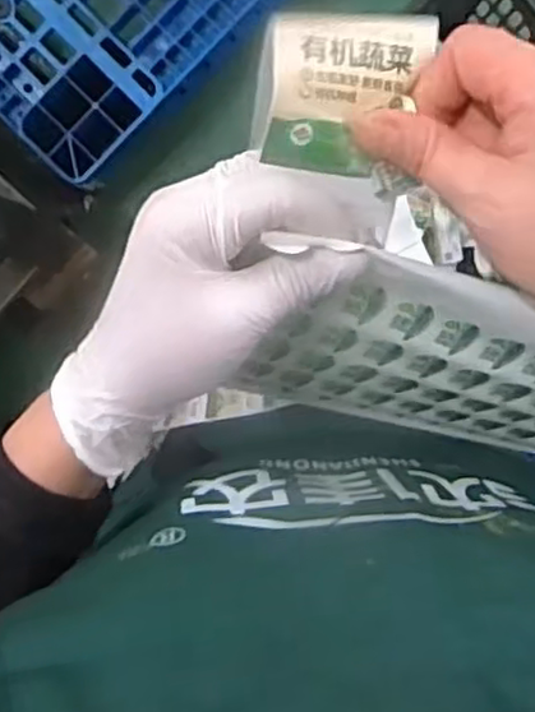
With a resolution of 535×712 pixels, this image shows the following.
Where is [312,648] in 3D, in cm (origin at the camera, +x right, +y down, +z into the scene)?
(1.3, 8.7, 24.9)

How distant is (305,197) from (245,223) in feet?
0.077

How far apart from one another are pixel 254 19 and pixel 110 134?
0.870 ft

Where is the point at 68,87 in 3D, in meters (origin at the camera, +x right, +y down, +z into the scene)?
(-0.279, -0.377, 1.204)

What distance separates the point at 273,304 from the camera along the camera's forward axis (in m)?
0.310

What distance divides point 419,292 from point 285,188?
71 mm

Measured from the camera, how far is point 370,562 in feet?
0.913

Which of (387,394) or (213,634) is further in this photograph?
(387,394)

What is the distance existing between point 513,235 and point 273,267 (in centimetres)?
8.6

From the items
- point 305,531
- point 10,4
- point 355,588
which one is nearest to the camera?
point 355,588

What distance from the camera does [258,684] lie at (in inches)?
9.44

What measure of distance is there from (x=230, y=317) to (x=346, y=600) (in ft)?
0.353

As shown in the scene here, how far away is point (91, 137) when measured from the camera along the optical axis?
48.05 inches

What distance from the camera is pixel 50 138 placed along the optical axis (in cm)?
120.8

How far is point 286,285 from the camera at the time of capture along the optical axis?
0.310 metres

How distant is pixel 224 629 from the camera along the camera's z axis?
25.9cm

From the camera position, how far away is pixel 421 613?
25.7 cm

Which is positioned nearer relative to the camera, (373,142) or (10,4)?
(373,142)

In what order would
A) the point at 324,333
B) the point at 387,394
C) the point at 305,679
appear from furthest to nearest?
the point at 387,394, the point at 324,333, the point at 305,679

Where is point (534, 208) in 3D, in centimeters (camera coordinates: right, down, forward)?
(8.5, -4.7, 26.9)

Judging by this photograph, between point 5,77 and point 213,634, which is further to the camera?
point 5,77

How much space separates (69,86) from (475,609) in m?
1.104

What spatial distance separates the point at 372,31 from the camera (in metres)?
0.290
